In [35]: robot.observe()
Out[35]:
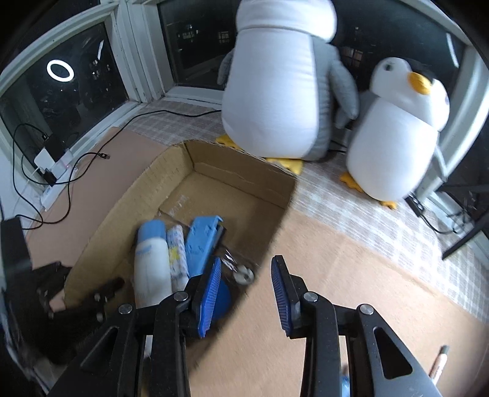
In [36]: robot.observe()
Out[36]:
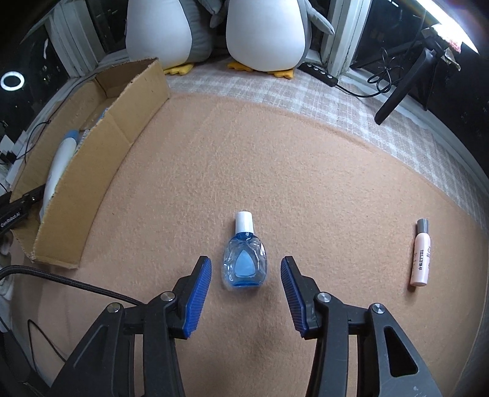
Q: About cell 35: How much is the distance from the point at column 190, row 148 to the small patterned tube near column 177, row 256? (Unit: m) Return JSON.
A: {"answer_m": 0.145}
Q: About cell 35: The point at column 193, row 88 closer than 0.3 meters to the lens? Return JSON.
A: {"answer": false}
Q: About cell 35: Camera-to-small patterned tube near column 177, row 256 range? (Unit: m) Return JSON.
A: {"answer_m": 0.184}
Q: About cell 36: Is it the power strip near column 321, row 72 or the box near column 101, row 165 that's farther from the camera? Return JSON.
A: {"answer": "power strip"}
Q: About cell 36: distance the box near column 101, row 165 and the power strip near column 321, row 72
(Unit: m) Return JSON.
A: {"answer_m": 0.335}
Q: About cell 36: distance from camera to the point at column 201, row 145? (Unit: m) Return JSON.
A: {"answer_m": 0.181}
